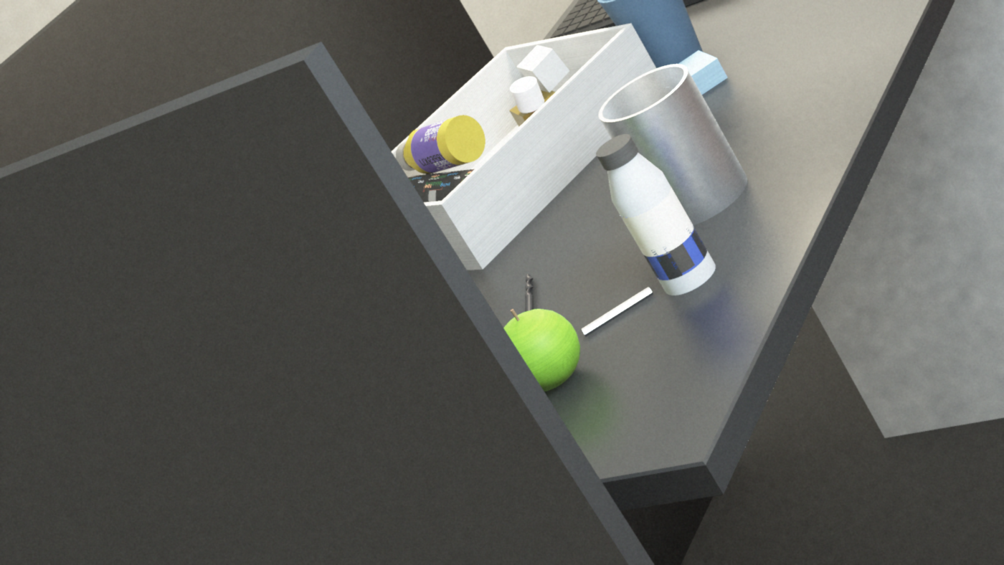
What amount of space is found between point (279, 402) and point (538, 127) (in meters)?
0.657

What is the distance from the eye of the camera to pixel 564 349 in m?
1.400

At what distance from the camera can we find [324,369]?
1.122 metres

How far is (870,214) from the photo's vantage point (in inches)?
97.78

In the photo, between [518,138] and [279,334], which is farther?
[518,138]

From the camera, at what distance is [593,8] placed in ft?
7.034

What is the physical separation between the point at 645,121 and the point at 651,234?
0.399 feet

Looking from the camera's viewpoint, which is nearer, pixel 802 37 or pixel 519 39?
pixel 802 37

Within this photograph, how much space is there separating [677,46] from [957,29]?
22.65 inches

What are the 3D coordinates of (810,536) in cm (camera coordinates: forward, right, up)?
(260.5, 43.4, -35.8)

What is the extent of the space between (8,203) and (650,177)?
0.498 metres

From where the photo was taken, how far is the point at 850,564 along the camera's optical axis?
250.3cm

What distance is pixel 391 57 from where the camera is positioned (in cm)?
243.0

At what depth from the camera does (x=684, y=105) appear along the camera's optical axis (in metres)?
1.507

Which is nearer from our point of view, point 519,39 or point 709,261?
point 709,261

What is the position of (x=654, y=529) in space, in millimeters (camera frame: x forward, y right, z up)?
(2679, 221, -358)

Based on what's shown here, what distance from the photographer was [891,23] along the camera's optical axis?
1684 mm
